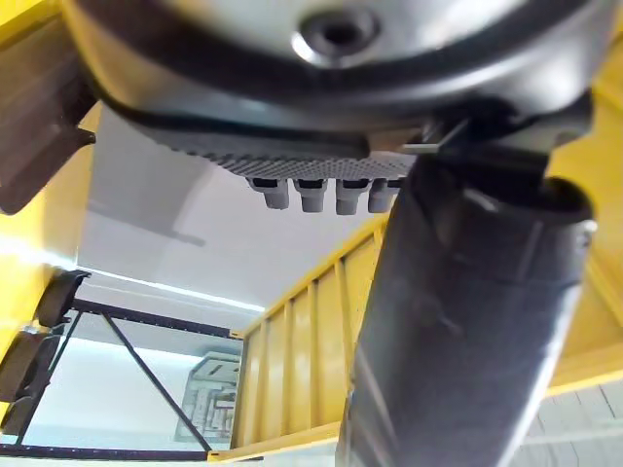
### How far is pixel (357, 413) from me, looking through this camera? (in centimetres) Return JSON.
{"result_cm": 7.4}

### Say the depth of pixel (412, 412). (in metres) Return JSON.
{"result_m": 0.061}

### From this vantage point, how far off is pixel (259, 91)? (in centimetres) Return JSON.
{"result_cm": 4.6}

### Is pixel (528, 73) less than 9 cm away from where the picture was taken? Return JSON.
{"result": true}

